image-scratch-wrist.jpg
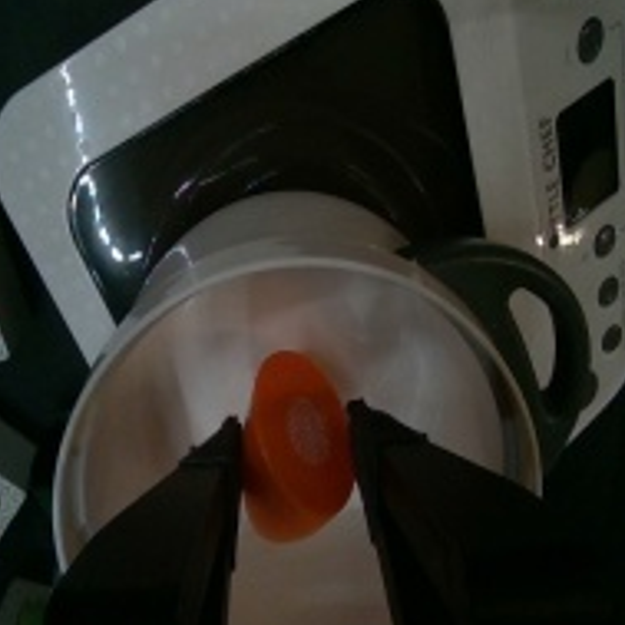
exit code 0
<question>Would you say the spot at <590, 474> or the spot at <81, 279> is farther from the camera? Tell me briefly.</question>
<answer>The spot at <590, 474> is the farther one.</answer>
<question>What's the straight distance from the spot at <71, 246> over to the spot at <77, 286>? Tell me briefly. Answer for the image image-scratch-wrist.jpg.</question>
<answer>They're about 1.1 centimetres apart.</answer>
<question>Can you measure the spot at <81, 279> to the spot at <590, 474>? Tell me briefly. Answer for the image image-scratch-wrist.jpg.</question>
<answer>approx 24.8 centimetres</answer>
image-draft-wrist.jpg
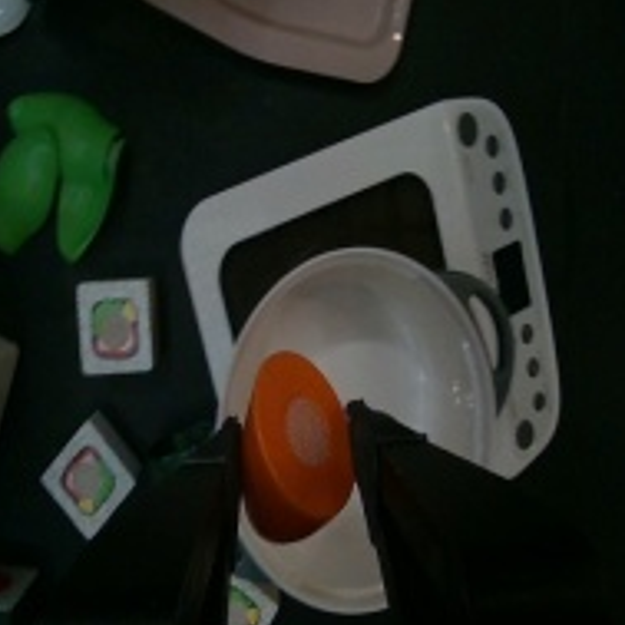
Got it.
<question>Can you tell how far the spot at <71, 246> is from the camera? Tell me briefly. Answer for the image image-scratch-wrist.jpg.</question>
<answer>Close to 17.8 centimetres.</answer>
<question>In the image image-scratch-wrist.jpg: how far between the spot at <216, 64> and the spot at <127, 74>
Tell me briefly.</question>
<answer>Looks like 2.8 centimetres.</answer>
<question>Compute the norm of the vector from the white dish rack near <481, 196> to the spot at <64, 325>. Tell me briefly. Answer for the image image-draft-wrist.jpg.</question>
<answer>About 23.0 centimetres apart.</answer>
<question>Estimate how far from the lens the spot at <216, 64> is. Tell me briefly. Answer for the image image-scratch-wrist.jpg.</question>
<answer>Roughly 16.3 centimetres.</answer>
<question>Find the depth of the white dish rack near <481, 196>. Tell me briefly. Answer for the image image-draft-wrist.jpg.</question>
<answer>Somewhere near 28.3 centimetres.</answer>
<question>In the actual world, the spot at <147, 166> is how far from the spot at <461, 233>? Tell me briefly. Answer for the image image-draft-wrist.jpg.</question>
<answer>They're about 16.9 centimetres apart.</answer>
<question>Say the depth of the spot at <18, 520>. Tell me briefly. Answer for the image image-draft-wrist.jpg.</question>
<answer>It's 28.0 centimetres away.</answer>
